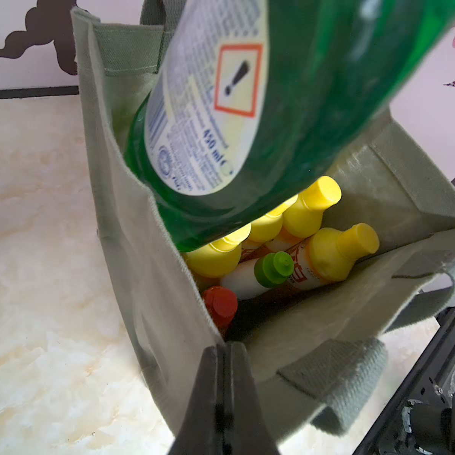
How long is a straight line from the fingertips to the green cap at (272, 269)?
approx. 6.2 inches
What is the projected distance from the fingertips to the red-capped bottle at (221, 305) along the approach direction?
approx. 3.4 inches
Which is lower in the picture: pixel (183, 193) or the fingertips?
the fingertips
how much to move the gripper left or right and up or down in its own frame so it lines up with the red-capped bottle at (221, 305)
0.1 inches to the right; 2.3 inches down
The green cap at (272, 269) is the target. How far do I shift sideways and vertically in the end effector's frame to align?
2.0 inches to the right; 2.5 inches down
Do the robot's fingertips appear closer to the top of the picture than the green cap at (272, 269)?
no
